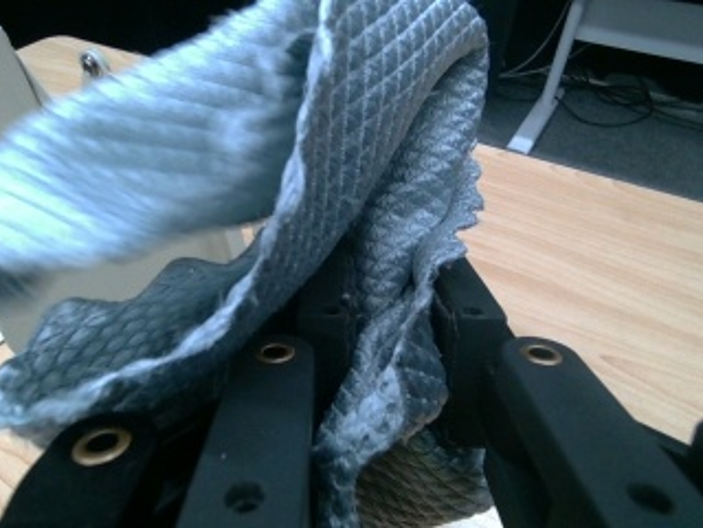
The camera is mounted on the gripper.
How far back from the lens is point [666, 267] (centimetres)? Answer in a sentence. Relative to the camera, point [666, 267] sits at a depth of 31.3 centimetres.
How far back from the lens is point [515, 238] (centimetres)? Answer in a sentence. Relative to the camera, point [515, 238] sits at a depth of 33.3 centimetres.
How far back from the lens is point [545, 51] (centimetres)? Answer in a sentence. Relative to the camera, point [545, 51] sits at a depth of 169.7 centimetres.
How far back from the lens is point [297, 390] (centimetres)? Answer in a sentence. Relative to the camera, point [297, 390] sits at a depth of 6.6 centimetres.
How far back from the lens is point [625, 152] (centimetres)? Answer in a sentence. Relative to the camera, point [625, 152] sits at a depth of 147.6 centimetres.
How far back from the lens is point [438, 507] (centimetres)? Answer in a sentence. Relative to the camera, point [438, 507] sits at a depth of 8.7 centimetres.
